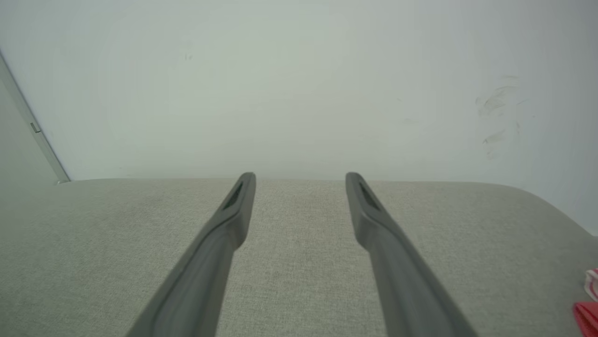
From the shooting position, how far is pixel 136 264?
0.279 metres

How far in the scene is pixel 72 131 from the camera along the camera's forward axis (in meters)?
0.750

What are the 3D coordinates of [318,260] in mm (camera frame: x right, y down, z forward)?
(25, 111, 267)

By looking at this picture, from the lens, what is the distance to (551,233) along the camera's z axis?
286 mm

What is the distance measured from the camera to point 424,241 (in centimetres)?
28.3

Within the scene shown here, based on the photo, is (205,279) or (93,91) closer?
(205,279)

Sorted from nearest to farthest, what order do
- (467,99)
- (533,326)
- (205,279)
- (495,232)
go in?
(205,279)
(533,326)
(495,232)
(467,99)

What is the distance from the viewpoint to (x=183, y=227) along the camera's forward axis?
33.9 centimetres

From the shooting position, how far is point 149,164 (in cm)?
75.4

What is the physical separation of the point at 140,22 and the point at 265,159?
1.537 feet

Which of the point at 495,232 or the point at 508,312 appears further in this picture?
the point at 495,232

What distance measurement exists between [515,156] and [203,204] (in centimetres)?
72.9

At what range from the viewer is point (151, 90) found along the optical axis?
63.2cm

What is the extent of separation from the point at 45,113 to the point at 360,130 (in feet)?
3.407

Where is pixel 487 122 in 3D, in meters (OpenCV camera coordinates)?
(0.450, -0.102, 0.528)

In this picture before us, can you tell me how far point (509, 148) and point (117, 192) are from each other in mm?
911

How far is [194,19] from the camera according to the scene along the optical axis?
534mm

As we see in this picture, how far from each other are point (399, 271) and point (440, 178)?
0.643 m

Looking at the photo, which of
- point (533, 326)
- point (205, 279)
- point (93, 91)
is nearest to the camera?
point (205, 279)

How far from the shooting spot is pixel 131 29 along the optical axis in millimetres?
566

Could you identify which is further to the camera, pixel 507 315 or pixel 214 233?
pixel 507 315

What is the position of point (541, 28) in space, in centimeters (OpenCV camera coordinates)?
(49.7, -27.9, 42.9)

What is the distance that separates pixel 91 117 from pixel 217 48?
19.86 inches
